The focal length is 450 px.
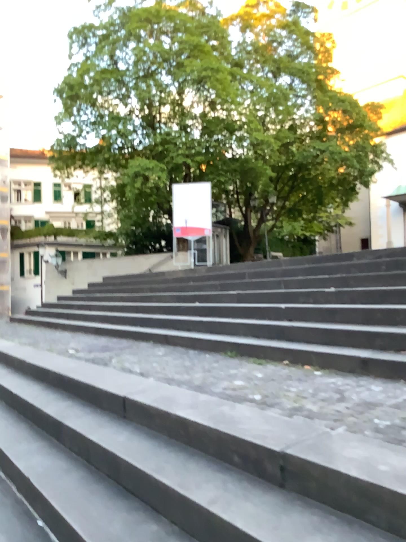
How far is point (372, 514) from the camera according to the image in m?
1.45

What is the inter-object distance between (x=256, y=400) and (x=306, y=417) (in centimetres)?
31

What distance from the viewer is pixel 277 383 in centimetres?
294

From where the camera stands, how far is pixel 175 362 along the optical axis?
11.8ft

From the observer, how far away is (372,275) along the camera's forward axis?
4.37 meters

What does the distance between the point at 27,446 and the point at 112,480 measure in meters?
0.64

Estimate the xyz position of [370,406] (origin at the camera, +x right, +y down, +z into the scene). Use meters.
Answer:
(0.88, 0.74, 2.35)

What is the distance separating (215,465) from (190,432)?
0.78 feet

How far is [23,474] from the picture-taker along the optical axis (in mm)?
2410

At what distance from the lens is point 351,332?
145 inches

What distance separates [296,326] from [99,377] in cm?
191

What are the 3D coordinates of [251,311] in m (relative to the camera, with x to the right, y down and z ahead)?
(0.55, 0.51, 4.95)

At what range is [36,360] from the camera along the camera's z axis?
4117mm

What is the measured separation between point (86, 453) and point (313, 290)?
9.76 feet

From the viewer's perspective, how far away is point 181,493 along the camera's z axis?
181cm

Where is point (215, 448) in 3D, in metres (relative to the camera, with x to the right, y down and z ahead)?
(0.06, 0.86, 2.08)

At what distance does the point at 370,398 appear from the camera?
2533mm
